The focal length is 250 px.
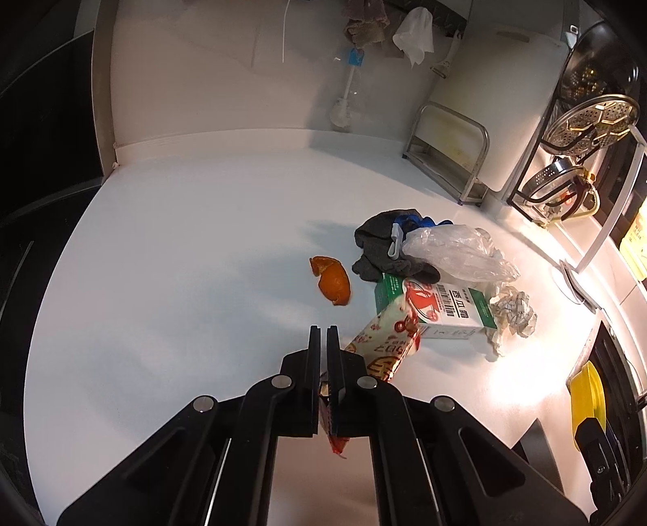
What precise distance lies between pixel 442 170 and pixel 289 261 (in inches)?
18.26

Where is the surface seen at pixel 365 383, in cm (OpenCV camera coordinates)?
(1.5, 4.1, 7.8)

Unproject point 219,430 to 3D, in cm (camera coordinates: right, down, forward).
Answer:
(-3.4, 5.4, 6.3)

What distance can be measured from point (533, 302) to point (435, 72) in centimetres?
50.5

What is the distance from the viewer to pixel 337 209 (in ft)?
1.095

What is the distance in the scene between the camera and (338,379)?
83mm

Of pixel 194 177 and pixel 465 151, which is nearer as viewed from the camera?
pixel 194 177

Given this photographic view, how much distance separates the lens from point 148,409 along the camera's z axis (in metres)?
0.119

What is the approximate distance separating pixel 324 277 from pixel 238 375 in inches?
4.29

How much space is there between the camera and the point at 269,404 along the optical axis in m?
0.068

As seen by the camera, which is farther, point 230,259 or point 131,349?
point 230,259

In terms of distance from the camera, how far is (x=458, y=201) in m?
0.446

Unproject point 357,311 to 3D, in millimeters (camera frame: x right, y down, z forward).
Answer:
(30, 43, 217)

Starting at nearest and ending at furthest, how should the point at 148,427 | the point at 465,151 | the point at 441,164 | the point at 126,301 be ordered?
the point at 148,427 → the point at 126,301 → the point at 465,151 → the point at 441,164

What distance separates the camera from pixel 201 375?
150 millimetres

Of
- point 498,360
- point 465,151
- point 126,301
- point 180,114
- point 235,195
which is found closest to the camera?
point 126,301

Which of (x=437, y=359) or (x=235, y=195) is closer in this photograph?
(x=437, y=359)

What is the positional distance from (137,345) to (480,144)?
57.0 centimetres

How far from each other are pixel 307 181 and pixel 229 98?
0.240 m

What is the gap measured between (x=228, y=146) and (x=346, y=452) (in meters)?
0.514

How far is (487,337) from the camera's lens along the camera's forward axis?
0.218 m

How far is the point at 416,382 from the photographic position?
6.88 inches

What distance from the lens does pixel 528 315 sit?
0.179 meters
